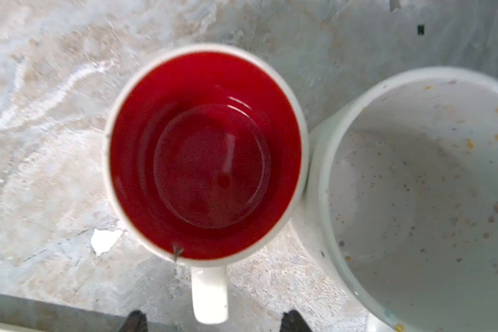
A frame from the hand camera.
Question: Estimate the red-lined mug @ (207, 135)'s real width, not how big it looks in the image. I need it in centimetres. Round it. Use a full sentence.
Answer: The real-world width of the red-lined mug @ (207, 135) is close to 8 centimetres.

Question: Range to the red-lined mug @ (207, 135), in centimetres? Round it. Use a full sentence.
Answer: The red-lined mug @ (207, 135) has a depth from the camera of 20 centimetres.

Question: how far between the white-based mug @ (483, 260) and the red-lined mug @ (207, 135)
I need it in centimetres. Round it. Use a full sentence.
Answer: The direct distance between the white-based mug @ (483, 260) and the red-lined mug @ (207, 135) works out to 14 centimetres.

